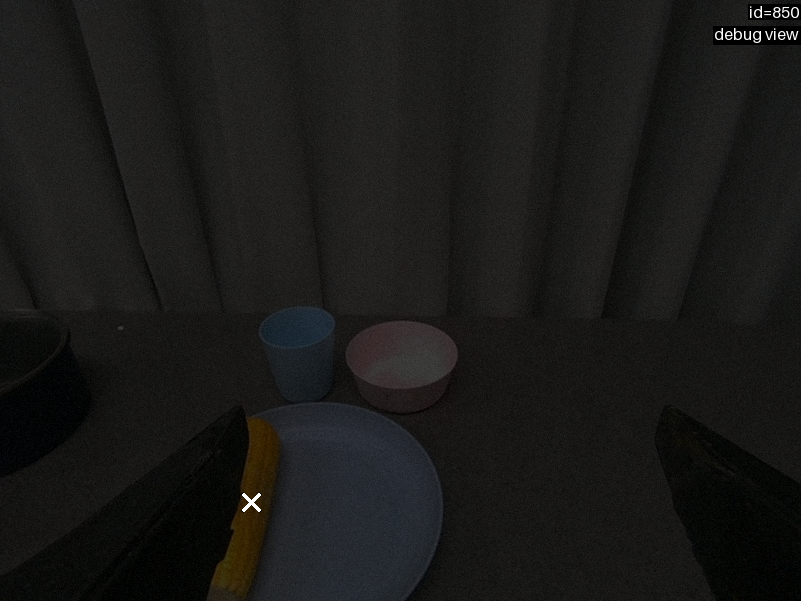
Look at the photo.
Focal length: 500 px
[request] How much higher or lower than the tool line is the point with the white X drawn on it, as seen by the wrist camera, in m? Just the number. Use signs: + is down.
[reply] +0.251
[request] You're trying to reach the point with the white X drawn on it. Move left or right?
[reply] left
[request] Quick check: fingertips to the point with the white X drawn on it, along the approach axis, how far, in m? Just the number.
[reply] 0.177
